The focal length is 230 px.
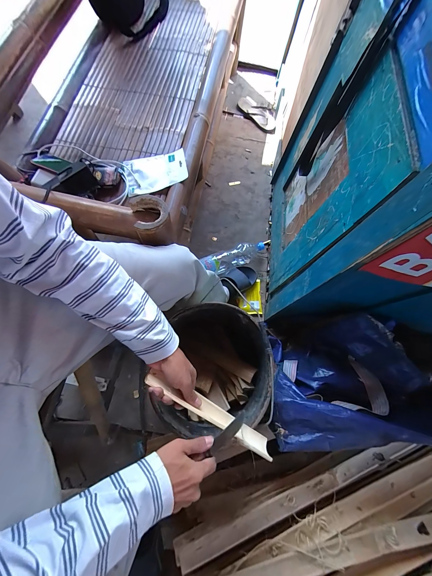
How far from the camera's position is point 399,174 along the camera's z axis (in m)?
0.33

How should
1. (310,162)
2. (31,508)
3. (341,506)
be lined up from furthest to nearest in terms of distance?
(310,162)
(341,506)
(31,508)

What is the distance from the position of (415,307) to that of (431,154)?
392 millimetres

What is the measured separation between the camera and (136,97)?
2.664ft

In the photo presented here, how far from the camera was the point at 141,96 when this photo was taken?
81.4 cm

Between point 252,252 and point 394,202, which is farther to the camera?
point 252,252

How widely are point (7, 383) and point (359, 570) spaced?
83.8cm

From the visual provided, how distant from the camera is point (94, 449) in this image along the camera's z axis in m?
0.72

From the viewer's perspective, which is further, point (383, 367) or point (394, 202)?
point (383, 367)

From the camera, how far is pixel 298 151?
78.5 centimetres

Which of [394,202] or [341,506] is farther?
[341,506]

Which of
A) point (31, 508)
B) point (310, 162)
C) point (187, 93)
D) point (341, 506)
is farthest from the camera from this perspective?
point (187, 93)

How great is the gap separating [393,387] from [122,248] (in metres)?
0.71

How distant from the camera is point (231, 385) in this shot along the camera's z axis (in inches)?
24.79

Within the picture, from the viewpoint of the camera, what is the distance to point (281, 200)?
0.93m

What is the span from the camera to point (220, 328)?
29.09 inches

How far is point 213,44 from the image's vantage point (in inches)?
34.76

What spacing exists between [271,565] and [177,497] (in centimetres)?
39.5

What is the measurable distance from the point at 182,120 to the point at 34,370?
2.704 feet

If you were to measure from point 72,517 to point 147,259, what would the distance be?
14.56 inches

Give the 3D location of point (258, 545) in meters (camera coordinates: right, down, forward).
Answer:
(0.098, 0.591, 0.519)

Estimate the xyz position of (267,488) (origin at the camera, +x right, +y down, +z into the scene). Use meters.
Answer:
(0.131, 0.506, 0.570)

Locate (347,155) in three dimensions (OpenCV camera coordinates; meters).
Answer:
(0.287, -0.290, 0.492)
